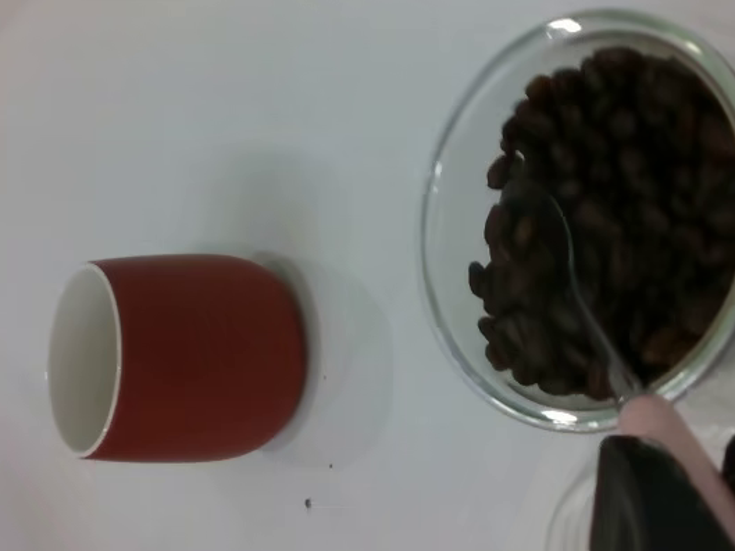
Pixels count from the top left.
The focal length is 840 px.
- what is distance of the pink spoon near 702,467 to the camera
[1] 118 millimetres
[2] 203 millimetres
[3] 68 millimetres
[4] 40 millimetres
- 1
- Checking: how far is the surface at 582,308 from my camera right now?
[1] 36 millimetres
[2] 178 millimetres
[3] 104 millimetres
[4] 61 millimetres
- 2
- Tell me the distance from the viewpoint to the surface at 150,232.
[1] 493 millimetres
[2] 1071 millimetres
- 1
- The pink spoon near 702,467 to the surface at 323,400, how far?
[1] 150 millimetres
[2] 256 millimetres
- 2
- Where along the depth axis is the surface at 670,333, counting from the camera?
[1] 99 millimetres
[2] 164 millimetres
[3] 60 millimetres
- 2
- From this vantage point, how far off is the surface at 110,479?
[1] 524 millimetres
[2] 281 millimetres
- 1
- How far is the surface at 174,188 from me, looking through this camera?
[1] 246 millimetres
[2] 66 millimetres
[3] 474 millimetres
[4] 127 millimetres
- 3
- is the surface at 257,483 further away than 900 millimetres from cam
[1] Yes
[2] No
- 2
